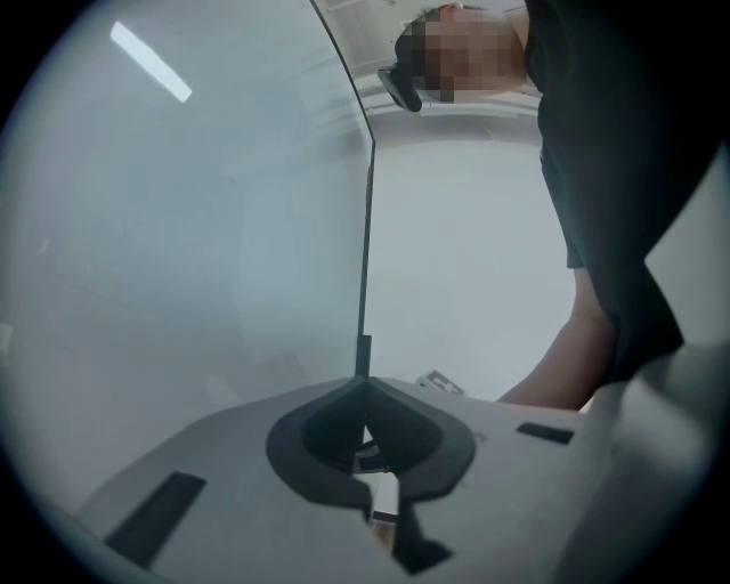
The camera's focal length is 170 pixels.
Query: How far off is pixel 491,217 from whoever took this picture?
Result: Around 27.6 inches.
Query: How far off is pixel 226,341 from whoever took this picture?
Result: Around 3.6 inches.
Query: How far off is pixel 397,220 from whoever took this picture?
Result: Around 35.4 inches.
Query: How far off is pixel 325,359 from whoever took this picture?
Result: Around 8.1 inches.
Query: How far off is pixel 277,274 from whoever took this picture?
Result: Around 5.4 inches.
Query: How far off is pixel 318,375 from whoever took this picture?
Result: Around 7.5 inches.
